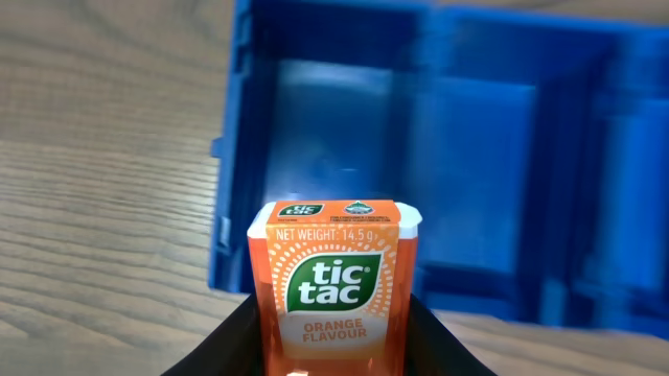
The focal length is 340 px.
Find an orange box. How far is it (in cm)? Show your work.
Position in the image: (332, 247)
Edge pixels: (256, 288), (410, 288)
Size in pixels = 410 - 256 = 154 px
Real size: about 3.4 cm
Depth = focal length * real size / size in pixels = 340 * 3.4 / 154 = 7.5 cm
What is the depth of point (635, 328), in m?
0.212
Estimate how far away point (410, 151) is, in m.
0.236
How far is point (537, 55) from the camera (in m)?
0.198
